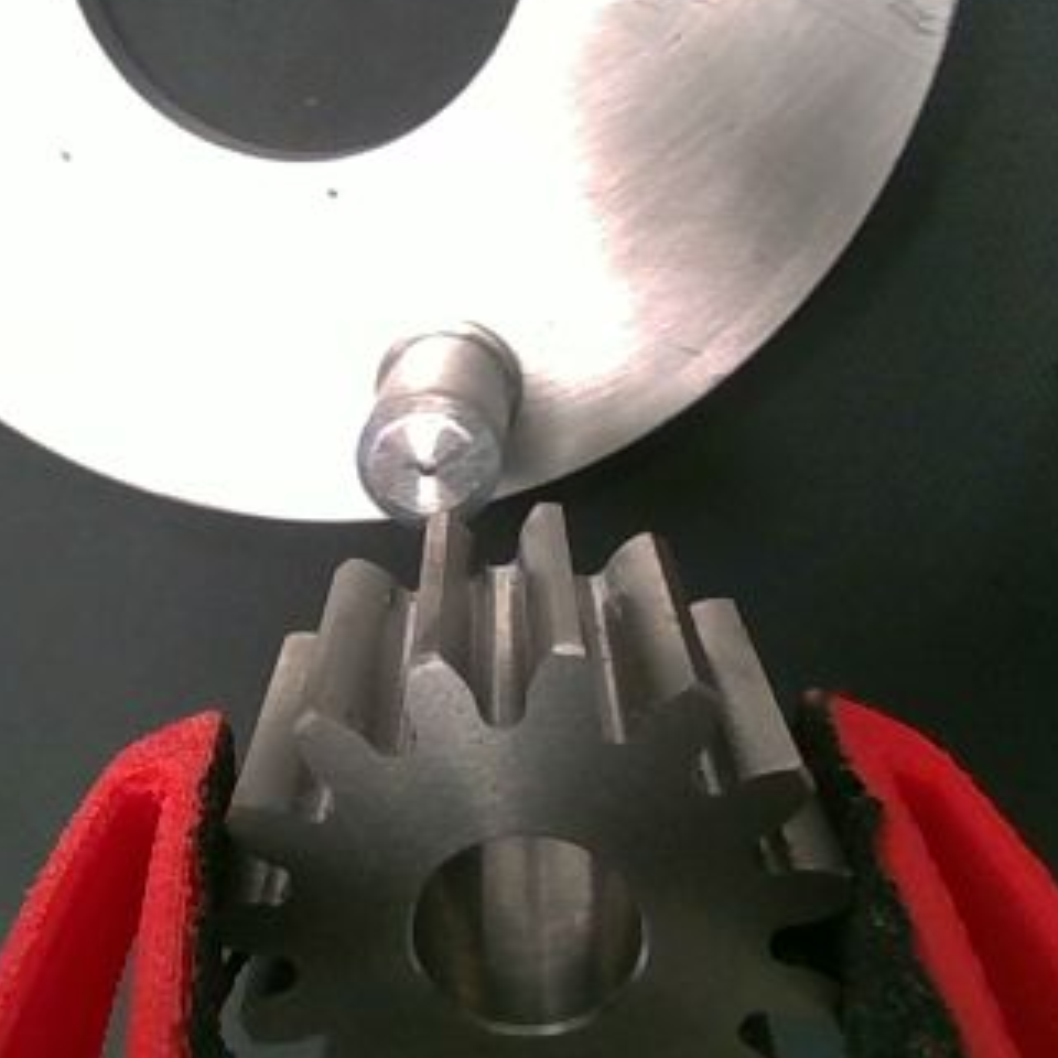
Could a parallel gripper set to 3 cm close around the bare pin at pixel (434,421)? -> yes
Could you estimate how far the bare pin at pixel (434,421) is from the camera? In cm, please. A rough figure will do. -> approx. 12 cm
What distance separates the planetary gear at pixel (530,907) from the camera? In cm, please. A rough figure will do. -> approx. 9 cm
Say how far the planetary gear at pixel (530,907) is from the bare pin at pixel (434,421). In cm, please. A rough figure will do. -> approx. 5 cm
